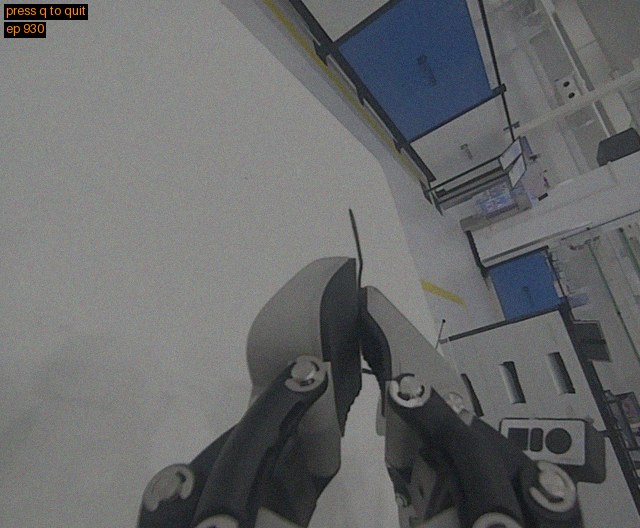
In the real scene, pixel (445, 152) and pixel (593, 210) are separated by 1.49 meters, point to point.
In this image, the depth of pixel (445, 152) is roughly 3.60 meters.
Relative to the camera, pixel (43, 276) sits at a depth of 0.19 meters.
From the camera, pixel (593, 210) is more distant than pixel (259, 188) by 3.05 meters.
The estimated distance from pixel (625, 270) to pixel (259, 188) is 5.33 meters.
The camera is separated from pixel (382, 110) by 3.07 meters.
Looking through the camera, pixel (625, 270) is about 4.22 meters away.
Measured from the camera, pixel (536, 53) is 4.32 meters away.
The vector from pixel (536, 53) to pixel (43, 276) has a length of 5.45 meters.
